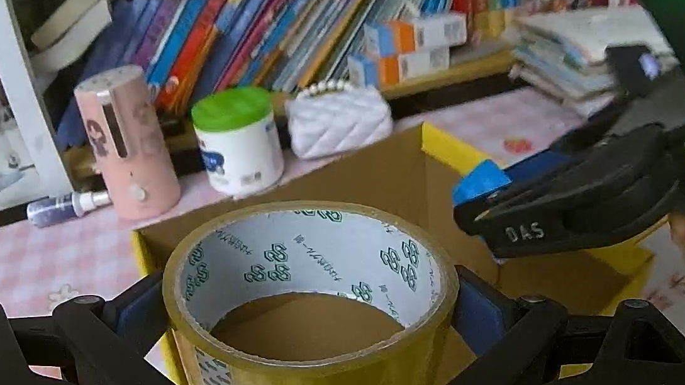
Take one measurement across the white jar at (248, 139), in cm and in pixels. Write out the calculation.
Actual span ≈ 8.7 cm
Endpoints: (201, 150), (277, 134)
Apparent span = √((277 - 201)² + (150 - 134)²) = 78 px
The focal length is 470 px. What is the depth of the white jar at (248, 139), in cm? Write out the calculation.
Distance from the camera = focal length × actual span / apparent span = 470 × 8.7 / 78 = 52.4 cm
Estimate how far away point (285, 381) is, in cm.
9.2
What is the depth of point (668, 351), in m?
0.066
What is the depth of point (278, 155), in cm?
54.3
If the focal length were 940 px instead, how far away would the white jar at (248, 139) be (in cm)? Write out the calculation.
Distance from the camera = focal length × actual span / apparent span = 940 × 8.7 / 78 = 104.8 cm
